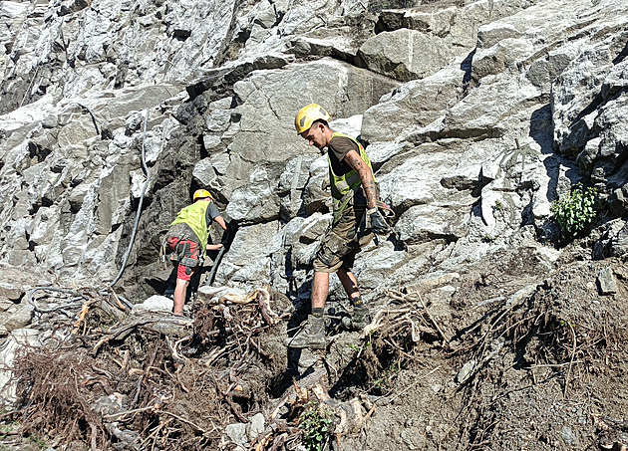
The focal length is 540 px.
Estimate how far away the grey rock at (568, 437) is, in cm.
349.4
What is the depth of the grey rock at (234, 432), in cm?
553.1
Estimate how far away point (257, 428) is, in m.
5.406
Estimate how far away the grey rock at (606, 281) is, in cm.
412.1
